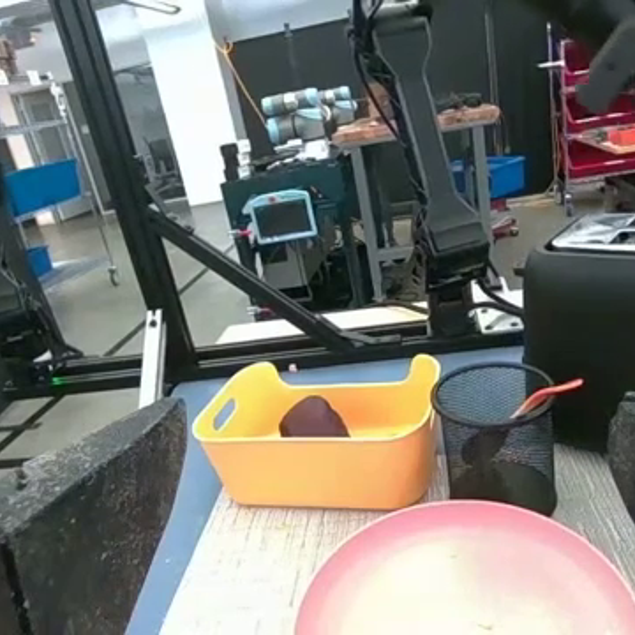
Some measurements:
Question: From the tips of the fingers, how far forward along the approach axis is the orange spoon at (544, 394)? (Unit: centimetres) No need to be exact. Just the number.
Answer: 25

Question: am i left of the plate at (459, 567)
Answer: Yes.

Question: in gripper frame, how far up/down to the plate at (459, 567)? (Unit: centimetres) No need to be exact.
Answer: down 23

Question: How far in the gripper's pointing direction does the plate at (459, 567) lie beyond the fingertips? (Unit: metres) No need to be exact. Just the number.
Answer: 0.20

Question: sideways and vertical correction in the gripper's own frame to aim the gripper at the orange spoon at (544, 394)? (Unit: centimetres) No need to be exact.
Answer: right 13 and down 13

